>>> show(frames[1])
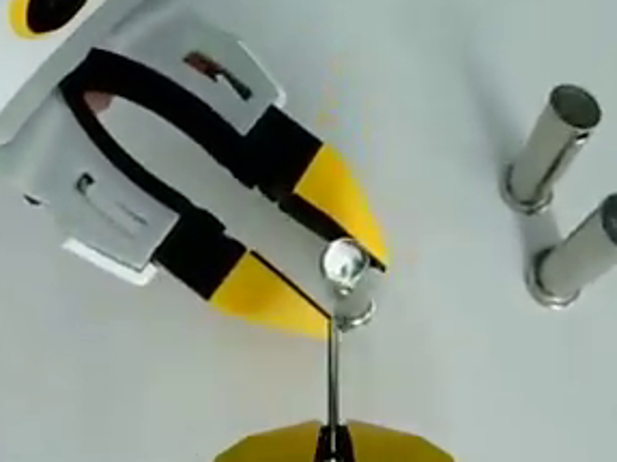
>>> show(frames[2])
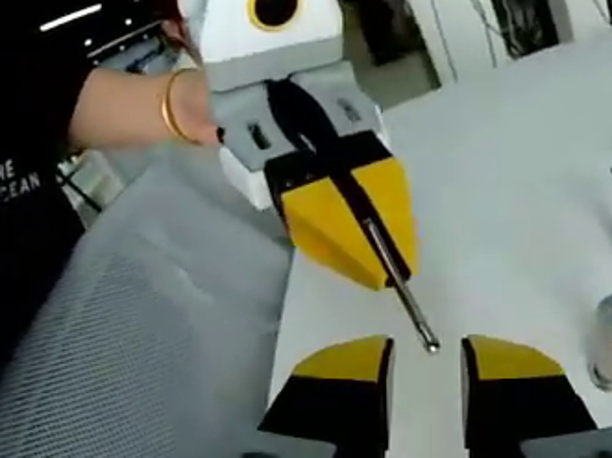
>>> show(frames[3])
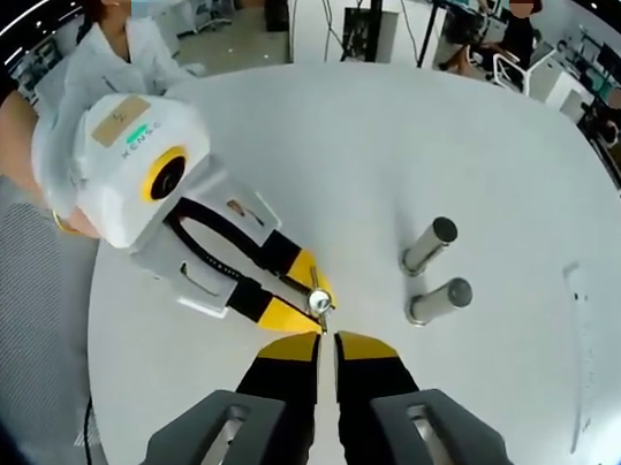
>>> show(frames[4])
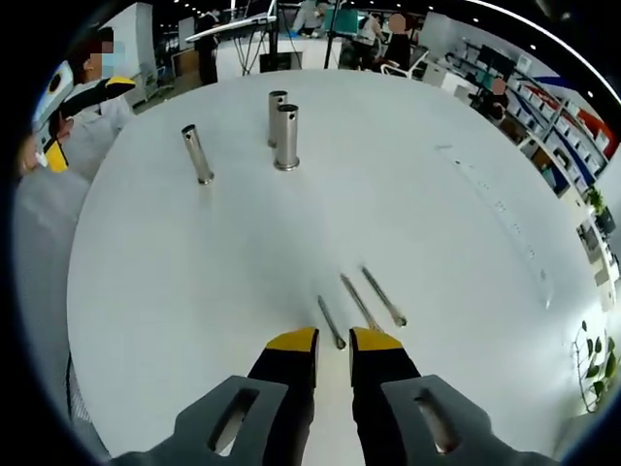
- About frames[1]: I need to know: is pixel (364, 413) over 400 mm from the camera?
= nope
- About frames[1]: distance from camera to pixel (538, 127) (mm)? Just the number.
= 150
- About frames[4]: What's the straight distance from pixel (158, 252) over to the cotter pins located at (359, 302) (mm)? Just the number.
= 170
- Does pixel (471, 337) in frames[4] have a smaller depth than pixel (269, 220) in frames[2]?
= yep
